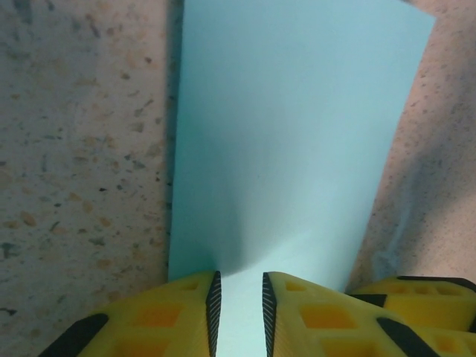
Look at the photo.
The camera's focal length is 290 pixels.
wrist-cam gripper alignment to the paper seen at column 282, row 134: right: 1.3 centimetres / up: 4.3 centimetres
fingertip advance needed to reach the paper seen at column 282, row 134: 2.3 centimetres
